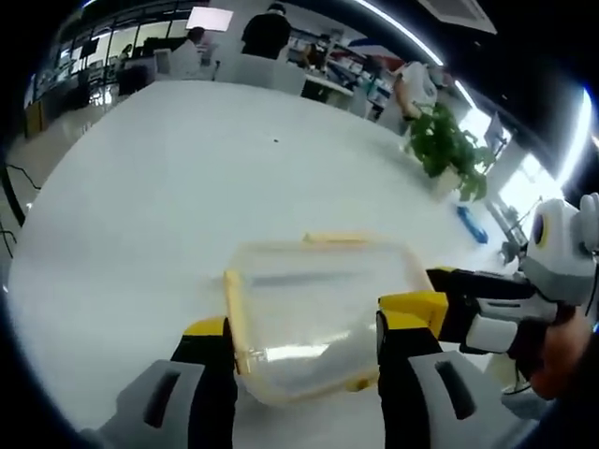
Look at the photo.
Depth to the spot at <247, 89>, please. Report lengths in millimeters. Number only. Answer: 673
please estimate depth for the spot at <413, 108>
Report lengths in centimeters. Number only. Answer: 112.0
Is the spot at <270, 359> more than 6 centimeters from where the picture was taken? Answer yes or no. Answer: yes
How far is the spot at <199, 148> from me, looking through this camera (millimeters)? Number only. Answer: 294
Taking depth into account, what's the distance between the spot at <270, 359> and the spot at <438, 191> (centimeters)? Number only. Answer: 68.4
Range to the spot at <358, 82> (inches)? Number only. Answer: 137.0
